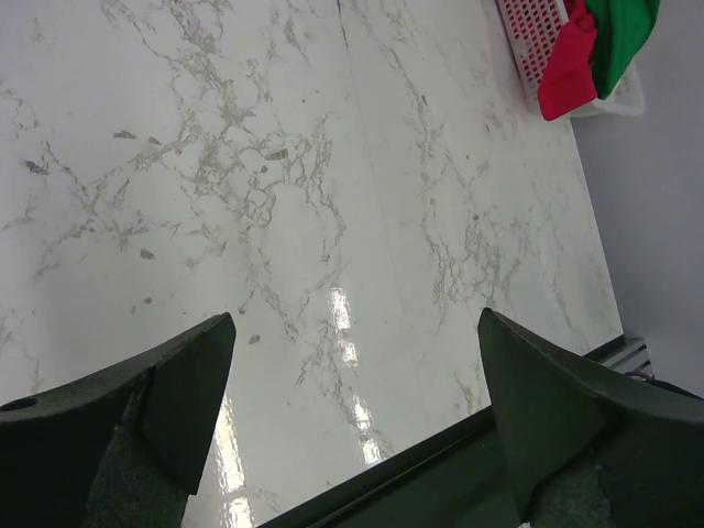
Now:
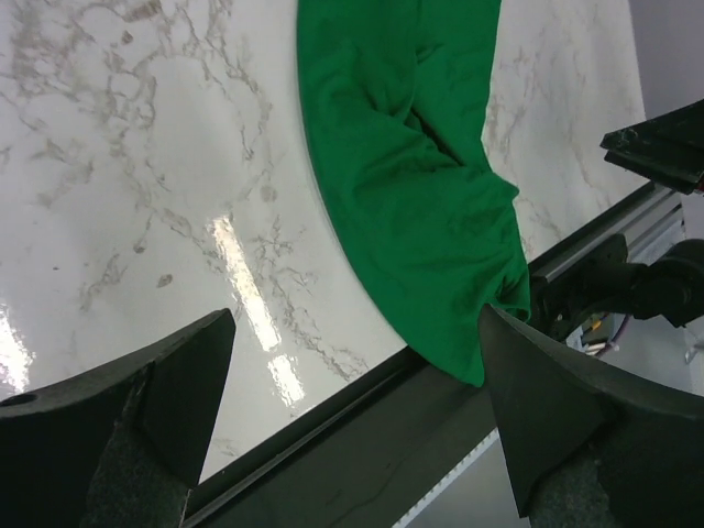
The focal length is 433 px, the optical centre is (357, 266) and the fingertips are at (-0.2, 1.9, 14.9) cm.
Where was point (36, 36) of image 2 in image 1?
[213, 160]
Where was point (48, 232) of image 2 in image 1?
[187, 286]
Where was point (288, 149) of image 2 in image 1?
[352, 259]
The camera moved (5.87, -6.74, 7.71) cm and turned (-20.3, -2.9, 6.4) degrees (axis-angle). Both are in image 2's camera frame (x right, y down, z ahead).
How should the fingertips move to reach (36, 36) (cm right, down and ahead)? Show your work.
Same point in image 1: (213, 160)
Lens distortion: small
Corrected for the turn = (213, 160) rotated by (20.3, 2.9, -6.4) degrees = (194, -3)
Parallax in x = 194 - 36 = 158 px
Pixels from centre = 194 - 357 = -163 px
Depth = (focal length * move right - pixels from centre * move ahead) / parallax = (433 * 5.87 - (-163) * 7.71) / 158 = (2541.71 - (-1256.73)) / 158 = 3798.44 / 158 = 24.0 cm
Right of the camera: about -18.0 cm
Down from the camera: about -12.8 cm
From the fingertips = (right, down, depth) - fingertips = (-18.0, -12.8, 24.0) - (-0.2, 1.9, 14.9) = (-17.8, -14.7, 9.1) cm
Is that point where the fingertips would close? no
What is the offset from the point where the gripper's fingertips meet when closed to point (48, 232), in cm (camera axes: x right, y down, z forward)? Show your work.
Same point in image 1: (187, 286)
Lens distortion: small
Corrected for the turn = (187, 286) rotated by (20.3, 2.9, -6.4) degrees = (200, 148)
Parallax in x = 200 - 48 = 152 px
Pixels from centre = 200 - 357 = -157 px
Depth = (focal length * move right - pixels from centre * move ahead) / parallax = (433 * 5.87 - (-157) * 7.71) / 152 = (2541.71 - (-1210.47)) / 152 = 3752.18 / 152 = 24.7 cm
Right of the camera: about -17.9 cm
Down from the camera: about -1.9 cm
From the fingertips = (right, down, depth) - fingertips = (-17.9, -1.9, 24.7) - (-0.2, 1.9, 14.9) = (-17.7, -3.8, 9.8) cm
Is that point where the fingertips would close? no
